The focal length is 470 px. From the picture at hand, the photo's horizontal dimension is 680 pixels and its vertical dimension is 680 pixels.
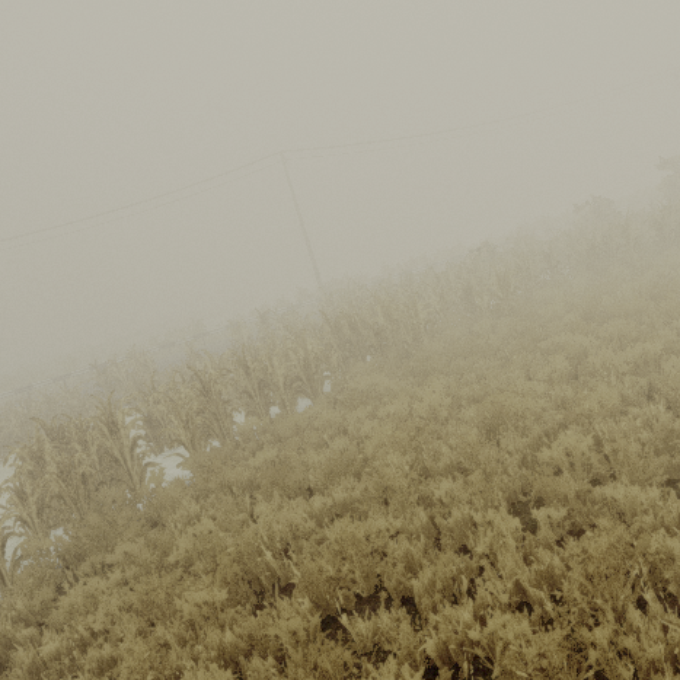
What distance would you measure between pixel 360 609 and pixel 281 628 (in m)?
0.85

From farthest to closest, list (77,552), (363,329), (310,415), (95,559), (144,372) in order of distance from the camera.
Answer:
(144,372), (363,329), (310,415), (77,552), (95,559)

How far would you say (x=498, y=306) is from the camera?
12906mm

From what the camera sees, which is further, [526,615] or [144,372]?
[144,372]

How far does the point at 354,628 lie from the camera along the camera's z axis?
4125mm

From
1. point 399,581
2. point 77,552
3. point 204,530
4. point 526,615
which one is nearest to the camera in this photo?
point 526,615

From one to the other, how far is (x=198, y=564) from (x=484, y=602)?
11.0ft

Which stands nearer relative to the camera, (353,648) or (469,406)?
(353,648)

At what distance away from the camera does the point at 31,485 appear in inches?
337

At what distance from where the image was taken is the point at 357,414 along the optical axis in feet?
28.3

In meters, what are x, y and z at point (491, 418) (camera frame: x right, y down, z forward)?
(2.20, 1.11, 6.64)

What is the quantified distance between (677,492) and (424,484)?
2.65m

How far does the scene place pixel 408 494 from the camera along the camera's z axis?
542cm

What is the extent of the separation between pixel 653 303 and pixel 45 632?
1093 centimetres

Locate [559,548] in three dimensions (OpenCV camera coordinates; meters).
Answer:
(1.98, 1.84, 4.19)

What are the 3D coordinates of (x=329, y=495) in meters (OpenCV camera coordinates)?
(-0.09, 2.02, 6.45)

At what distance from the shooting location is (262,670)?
3.99m

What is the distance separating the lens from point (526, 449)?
592 centimetres

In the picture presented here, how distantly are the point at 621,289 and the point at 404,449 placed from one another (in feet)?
27.5

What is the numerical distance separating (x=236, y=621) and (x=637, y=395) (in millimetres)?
5778

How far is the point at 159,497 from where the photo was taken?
7.69 metres

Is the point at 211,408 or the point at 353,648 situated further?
the point at 211,408
